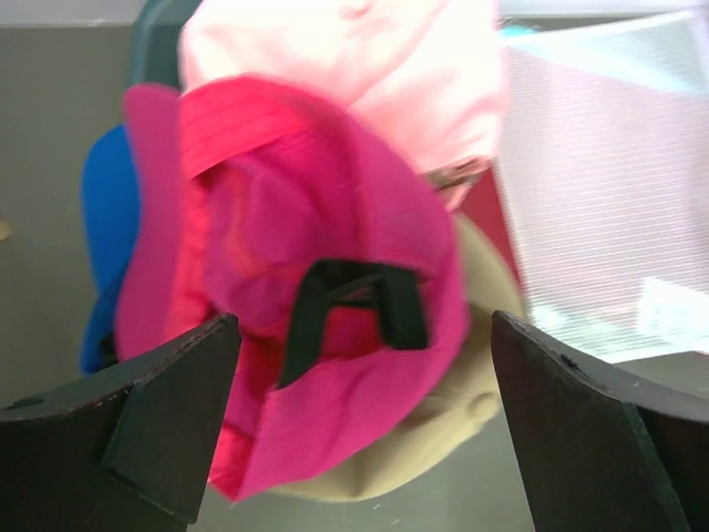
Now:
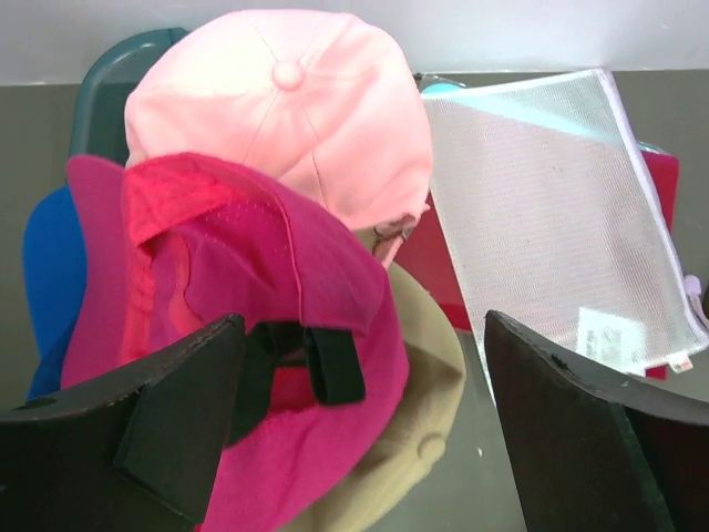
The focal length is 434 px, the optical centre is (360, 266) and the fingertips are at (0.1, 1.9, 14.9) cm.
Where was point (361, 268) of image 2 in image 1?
[430, 207]
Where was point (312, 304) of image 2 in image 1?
[381, 239]
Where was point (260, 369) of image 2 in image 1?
[316, 307]
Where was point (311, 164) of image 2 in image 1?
[377, 98]
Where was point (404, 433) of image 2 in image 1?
[455, 390]
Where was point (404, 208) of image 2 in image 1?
[472, 153]
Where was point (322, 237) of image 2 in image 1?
[391, 171]
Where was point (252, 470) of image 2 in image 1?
[300, 413]
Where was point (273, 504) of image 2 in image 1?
[319, 448]
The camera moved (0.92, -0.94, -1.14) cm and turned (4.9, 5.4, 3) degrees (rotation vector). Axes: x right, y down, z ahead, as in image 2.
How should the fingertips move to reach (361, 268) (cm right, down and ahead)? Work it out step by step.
Match in image 1: (430, 207)
Lens distortion: small
Corrected for the turn = (430, 207) rotated by (-4.9, -5.4, -3) degrees = (386, 242)
Parallax in y = 242 - 268 = -26 px
Pixels from centre = 242 - 266 = -24 px
Depth = (focal length * move down - pixels from centre * move ahead) / parallax = (434 * (-0.94) - (-24) * (-1.14)) / (-26) = (-407.96 - 27.36) / (-26) = -435.32 / (-26) = 16.7 cm
Right of the camera = (x - centre x) * depth / focal length = (361 - 360) * 16.7 / 434 = 0.0 cm
Down from the camera = (y - centre y) * depth / focal length = (268 - 266) * 16.7 / 434 = 0.1 cm
Offset = (right, down, depth) - fingertips = (0.0, 0.1, 16.7) - (0.1, 1.9, 14.9) = (-0.1, -1.8, 1.8) cm
Between the fingers? no
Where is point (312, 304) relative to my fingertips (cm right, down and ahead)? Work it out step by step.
Match in image 1: (381, 239)
Lens distortion: small
Corrected for the turn = (381, 239) rotated by (-4.9, -5.4, -3) degrees = (340, 276)
Parallax in x = 340 - 312 = 28 px
Pixels from centre = 340 - 360 = -20 px
Depth = (focal length * move right - pixels from centre * move ahead) / parallax = (434 * 0.92 - (-20) * (-1.14)) / 28 = (399.28 - 22.8) / 28 = 376.48 / 28 = 13.4 cm
Right of the camera = (x - centre x) * depth / focal length = (312 - 360) * 13.4 / 434 = -1.5 cm
Down from the camera = (y - centre y) * depth / focal length = (304 - 266) * 13.4 / 434 = 1.2 cm
Offset = (right, down, depth) - fingertips = (-1.5, 1.2, 13.4) - (0.1, 1.9, 14.9) = (-1.6, -0.7, -1.5) cm
Between the fingers? maybe
